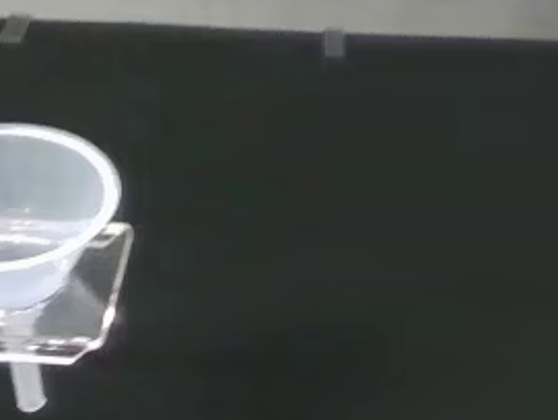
Distance of the surface at (52, 165) from the lens? [cm] Number only.
Answer: 49.3
Does the surface at (462, 373) lie beyond 100 cm of the camera? Write 1 for yes and 0 for no.
Answer: 0
I need to know which is nearer the camera, the surface at (153, 9) or the surface at (349, 180).
Answer: surface at (349, 180)
